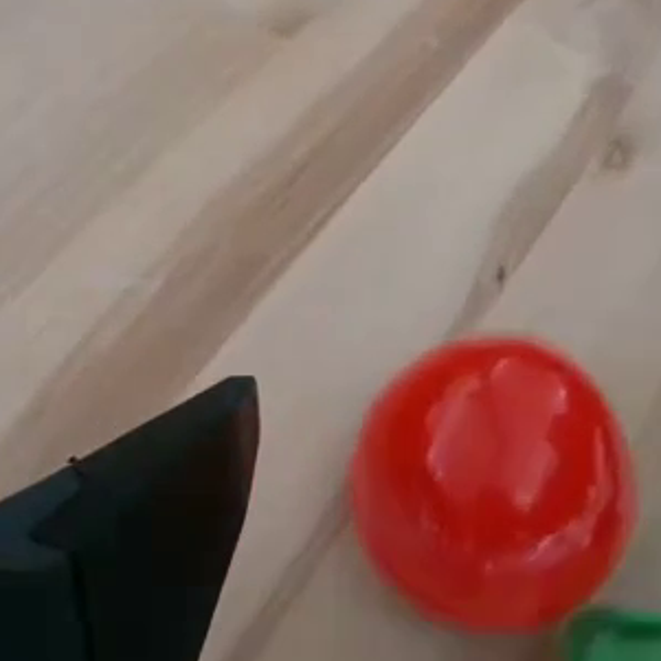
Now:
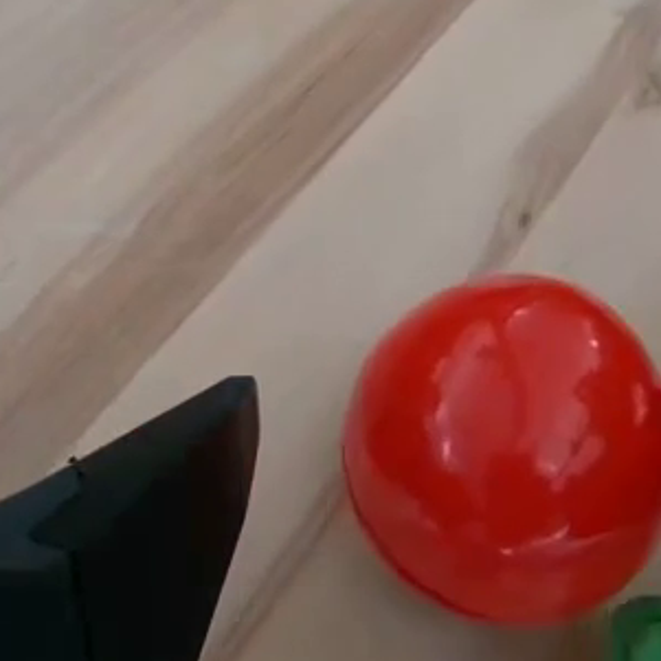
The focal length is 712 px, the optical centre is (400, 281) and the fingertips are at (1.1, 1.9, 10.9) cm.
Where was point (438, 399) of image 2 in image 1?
[430, 439]
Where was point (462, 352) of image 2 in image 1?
[452, 398]
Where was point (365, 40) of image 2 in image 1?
[360, 112]
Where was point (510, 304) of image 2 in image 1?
[491, 359]
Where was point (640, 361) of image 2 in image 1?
[601, 408]
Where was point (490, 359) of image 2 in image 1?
[476, 404]
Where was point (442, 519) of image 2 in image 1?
[433, 539]
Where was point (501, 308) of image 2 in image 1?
[484, 363]
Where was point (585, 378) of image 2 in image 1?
[554, 425]
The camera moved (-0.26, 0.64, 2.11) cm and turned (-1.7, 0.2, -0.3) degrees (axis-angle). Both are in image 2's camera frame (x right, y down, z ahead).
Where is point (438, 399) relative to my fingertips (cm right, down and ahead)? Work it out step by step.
Match in image 1: (430, 439)
Lens distortion: small
Corrected for the turn = (430, 439) rotated by (1.7, -0.2, 0.3) degrees = (427, 417)
Shift in y = 417 − 399 = 18 px
Pixels from centre = 417 − 281 = 136 px
Depth = (focal length × move down − pixels from centre × move ahead) ÷ shift = (712 × 0.64 − 136 × 2.11) ÷ 18 = (455.68 − 286.96) ÷ 18 = 168.72 ÷ 18 = 9.4 cm
Right of the camera = (x − centre x) × depth ÷ focal length = (438 − 400) × 9.4 ÷ 712 = 0.5 cm
Down from the camera = (y − centre y) × depth ÷ focal length = (399 − 281) × 9.4 ÷ 712 = 1.6 cm
Offset = (right, down, depth) − fingertips = (0.5, 1.6, 9.4) − (1.1, 1.9, 10.9) = (-0.6, -0.3, -1.5) cm
Would the fingertips close on that exact spot? yes
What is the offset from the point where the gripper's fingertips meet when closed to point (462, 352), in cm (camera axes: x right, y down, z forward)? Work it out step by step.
Match in image 1: (452, 398)
Lens distortion: small
Corrected for the turn = (452, 398) rotated by (1.7, -0.2, 0.3) degrees = (449, 377)
Shift in y = 377 − 352 = 25 px
Pixels from centre = 377 − 281 = 96 px
Depth = (focal length × move down − pixels from centre × move ahead) ÷ shift = (712 × 0.64 − 96 × 2.11) ÷ 25 = (455.68 − 202.56) ÷ 25 = 253.12 ÷ 25 = 10.1 cm
Right of the camera = (x − centre x) × depth ÷ focal length = (462 − 400) × 10.1 ÷ 712 = 0.9 cm
Down from the camera = (y − centre y) × depth ÷ focal length = (352 − 281) × 10.1 ÷ 712 = 1.0 cm
Offset = (right, down, depth) − fingertips = (0.9, 1.0, 10.1) − (1.1, 1.9, 10.9) = (-0.2, -0.9, -0.8) cm
Would the fingertips close on that exact spot? maybe
